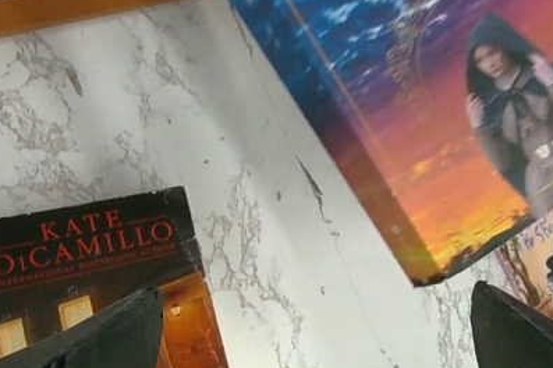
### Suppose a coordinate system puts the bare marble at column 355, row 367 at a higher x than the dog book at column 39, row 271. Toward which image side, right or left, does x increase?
right

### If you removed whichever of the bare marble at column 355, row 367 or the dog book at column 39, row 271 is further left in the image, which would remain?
the bare marble

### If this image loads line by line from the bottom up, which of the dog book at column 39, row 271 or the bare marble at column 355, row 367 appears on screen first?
the bare marble

